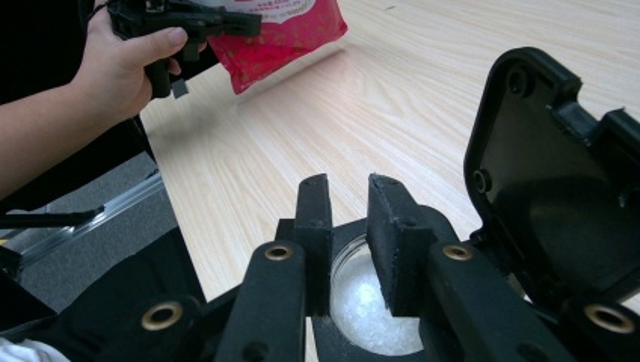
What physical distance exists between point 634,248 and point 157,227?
129.5 centimetres

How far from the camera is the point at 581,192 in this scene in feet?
0.288

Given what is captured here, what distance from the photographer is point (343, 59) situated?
41.5cm

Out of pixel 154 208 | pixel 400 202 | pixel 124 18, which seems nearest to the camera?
pixel 400 202

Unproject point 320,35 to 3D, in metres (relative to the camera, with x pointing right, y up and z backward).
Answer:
(0.001, 0.166, -0.374)

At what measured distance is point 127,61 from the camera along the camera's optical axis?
29.4 centimetres

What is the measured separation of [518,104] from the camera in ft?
0.349

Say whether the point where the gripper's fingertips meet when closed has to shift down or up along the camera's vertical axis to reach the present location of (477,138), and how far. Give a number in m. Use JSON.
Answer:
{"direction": "up", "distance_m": 0.024}

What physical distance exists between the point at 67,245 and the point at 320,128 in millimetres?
1347

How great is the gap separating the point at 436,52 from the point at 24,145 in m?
0.438

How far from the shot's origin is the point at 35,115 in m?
0.309

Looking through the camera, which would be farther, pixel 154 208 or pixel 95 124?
pixel 154 208

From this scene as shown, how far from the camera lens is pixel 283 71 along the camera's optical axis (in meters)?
0.435

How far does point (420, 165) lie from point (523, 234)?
0.543 ft

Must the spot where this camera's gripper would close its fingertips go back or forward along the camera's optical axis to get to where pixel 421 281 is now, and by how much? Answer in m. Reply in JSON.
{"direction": "back", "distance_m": 0.034}

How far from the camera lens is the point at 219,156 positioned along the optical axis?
0.359 metres

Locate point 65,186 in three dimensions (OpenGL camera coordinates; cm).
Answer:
(-92.2, -2.0, -118.3)

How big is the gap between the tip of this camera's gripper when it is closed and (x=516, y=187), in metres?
0.063

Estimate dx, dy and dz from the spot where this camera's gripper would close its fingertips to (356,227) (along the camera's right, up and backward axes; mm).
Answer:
(10, -17, -53)

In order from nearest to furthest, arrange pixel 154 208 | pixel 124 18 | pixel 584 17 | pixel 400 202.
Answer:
pixel 400 202
pixel 124 18
pixel 584 17
pixel 154 208

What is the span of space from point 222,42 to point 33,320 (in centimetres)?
38.8

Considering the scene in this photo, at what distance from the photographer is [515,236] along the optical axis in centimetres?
12.6

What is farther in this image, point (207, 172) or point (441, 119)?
point (207, 172)

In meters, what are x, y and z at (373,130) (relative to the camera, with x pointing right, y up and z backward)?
(0.053, 0.049, -0.322)

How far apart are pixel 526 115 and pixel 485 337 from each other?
81 millimetres

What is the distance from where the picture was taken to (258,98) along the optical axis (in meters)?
0.409

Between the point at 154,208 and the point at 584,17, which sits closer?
the point at 584,17
